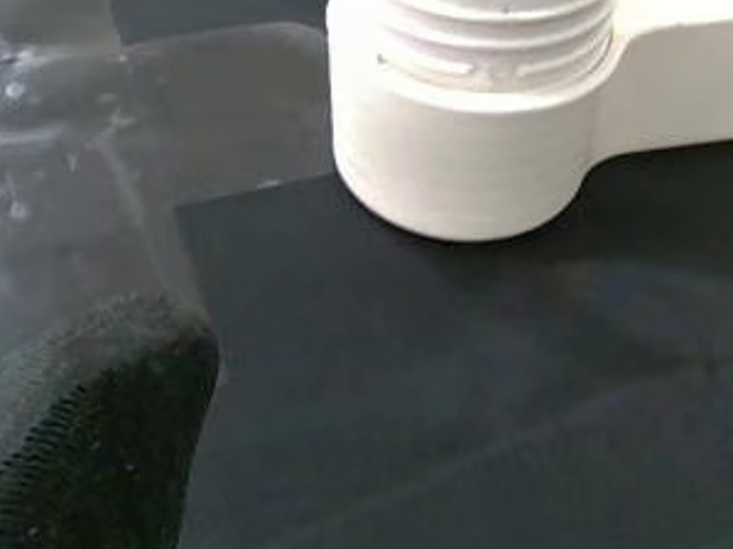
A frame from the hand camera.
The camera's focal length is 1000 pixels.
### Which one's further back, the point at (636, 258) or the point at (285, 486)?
point at (636, 258)

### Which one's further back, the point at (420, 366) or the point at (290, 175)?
point at (290, 175)

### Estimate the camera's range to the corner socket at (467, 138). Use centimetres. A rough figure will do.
18

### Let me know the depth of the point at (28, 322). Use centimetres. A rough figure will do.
18

